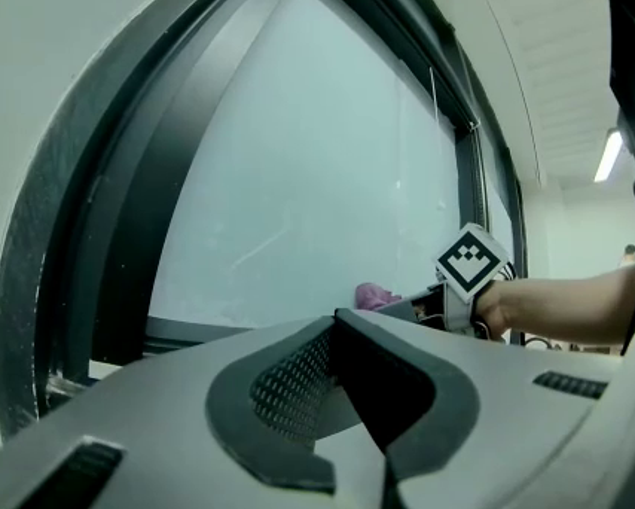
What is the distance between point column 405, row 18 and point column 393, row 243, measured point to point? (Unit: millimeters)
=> About 594 millimeters apart.
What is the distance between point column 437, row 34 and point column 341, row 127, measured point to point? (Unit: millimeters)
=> About 1519 millimeters apart.
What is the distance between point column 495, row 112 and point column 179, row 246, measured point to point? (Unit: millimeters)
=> About 2414 millimeters apart.
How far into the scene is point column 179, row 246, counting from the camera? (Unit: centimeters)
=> Close to 20.9 centimeters.
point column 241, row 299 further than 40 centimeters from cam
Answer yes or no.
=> No
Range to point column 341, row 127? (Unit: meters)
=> It's 0.342 meters away.
